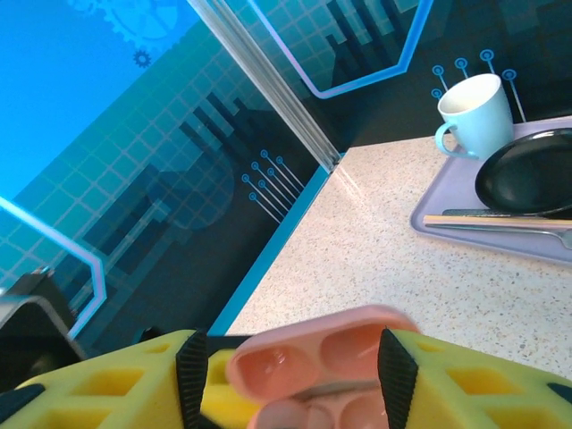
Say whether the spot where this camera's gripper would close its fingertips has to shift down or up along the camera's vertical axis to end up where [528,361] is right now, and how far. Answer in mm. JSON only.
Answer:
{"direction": "down", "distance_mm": 103}

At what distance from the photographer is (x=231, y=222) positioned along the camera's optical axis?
2.446 ft

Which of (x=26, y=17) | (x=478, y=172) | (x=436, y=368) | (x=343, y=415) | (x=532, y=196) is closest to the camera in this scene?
(x=436, y=368)

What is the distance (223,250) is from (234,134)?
0.810 ft

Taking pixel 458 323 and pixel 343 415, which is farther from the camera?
pixel 458 323

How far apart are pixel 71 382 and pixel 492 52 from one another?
59.5cm

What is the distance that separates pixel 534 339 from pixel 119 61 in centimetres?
71.7

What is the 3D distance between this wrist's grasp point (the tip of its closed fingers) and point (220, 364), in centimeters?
4.3

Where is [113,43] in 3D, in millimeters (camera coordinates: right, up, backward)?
(-301, 302, -599)

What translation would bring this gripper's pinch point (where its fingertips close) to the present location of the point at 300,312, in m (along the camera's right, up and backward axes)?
(0.021, -0.120, -0.479)

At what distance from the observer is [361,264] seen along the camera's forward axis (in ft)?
1.82

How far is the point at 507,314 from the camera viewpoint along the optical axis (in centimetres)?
37.1

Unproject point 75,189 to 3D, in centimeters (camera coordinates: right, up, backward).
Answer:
(-35.0, 4.7, -57.4)

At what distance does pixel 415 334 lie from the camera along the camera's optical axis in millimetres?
84

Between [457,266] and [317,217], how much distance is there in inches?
12.70

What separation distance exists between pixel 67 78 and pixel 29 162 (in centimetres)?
14.9

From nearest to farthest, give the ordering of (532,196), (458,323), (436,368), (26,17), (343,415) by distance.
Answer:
1. (436,368)
2. (343,415)
3. (458,323)
4. (532,196)
5. (26,17)

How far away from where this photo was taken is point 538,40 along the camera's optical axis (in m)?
0.44

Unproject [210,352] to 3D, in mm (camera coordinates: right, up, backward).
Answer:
(-29, -50, -130)

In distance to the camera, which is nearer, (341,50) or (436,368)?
(436,368)

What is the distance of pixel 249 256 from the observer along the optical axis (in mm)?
774

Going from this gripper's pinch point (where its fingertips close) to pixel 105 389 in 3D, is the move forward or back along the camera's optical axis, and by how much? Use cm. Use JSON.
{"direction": "back", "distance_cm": 2.1}

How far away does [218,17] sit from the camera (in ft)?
2.23

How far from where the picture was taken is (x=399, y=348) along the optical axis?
0.260ft

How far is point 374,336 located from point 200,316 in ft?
2.19

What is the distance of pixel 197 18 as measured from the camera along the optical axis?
684mm
